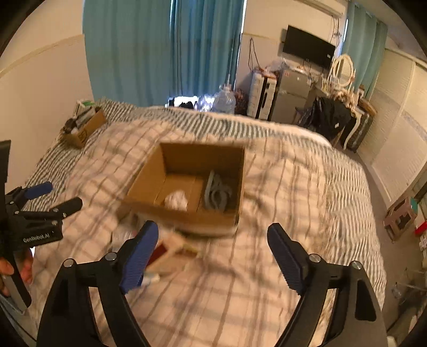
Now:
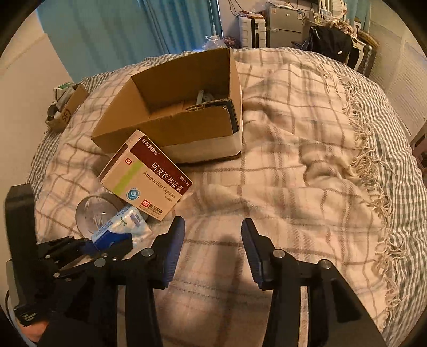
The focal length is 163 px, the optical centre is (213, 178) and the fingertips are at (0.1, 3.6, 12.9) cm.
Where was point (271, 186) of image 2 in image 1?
[249, 260]
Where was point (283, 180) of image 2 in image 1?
[258, 257]
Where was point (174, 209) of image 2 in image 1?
[185, 265]
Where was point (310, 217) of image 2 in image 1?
[269, 283]
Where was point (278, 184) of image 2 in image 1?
[254, 259]
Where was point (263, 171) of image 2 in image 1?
[246, 249]
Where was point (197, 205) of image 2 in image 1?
[202, 266]
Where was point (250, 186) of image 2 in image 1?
[236, 259]
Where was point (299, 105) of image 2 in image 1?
[283, 199]
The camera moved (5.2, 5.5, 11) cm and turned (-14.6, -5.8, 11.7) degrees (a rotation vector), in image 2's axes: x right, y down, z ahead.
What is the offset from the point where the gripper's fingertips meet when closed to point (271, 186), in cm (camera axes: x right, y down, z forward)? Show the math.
Match in image 1: (249, 260)
Lens distortion: too large to triangulate
Depth ~ 19.8 cm
Right of the camera ~ 7.3 cm
Down from the camera ~ 1.1 cm
Offset = (right, down, depth) - fingertips = (7.3, 1.1, 19.8) - (0.1, 3.6, 12.9) = (7.2, -2.5, 6.9) cm
Between the fingers? no
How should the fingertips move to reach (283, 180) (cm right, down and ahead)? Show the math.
Match in image 1: (258, 257)
Lens distortion: too large to triangulate
Depth ~ 19.9 cm
Right of the camera ~ 9.1 cm
Down from the camera ~ 0.4 cm
Offset = (right, down, depth) - fingertips = (9.1, 0.4, 19.9) - (0.1, 3.6, 12.9) = (9.0, -3.2, 7.0) cm
Between the fingers? no
